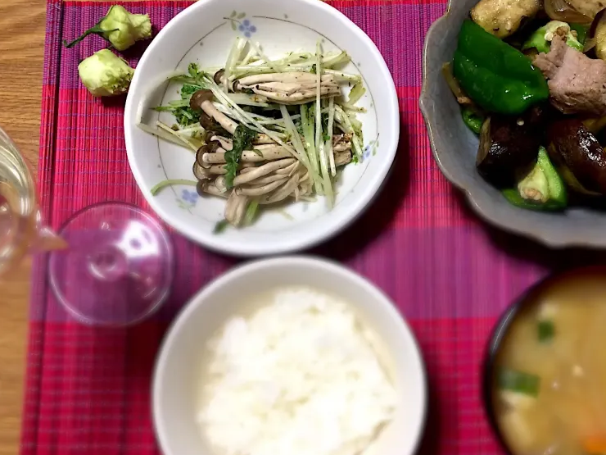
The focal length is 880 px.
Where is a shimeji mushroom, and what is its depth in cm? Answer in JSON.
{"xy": [284, 85], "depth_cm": 43.3}
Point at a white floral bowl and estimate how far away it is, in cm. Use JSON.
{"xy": [277, 38], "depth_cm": 44.9}
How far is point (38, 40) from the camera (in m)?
0.463
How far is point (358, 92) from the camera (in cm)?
43.9
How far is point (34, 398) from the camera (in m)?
0.434
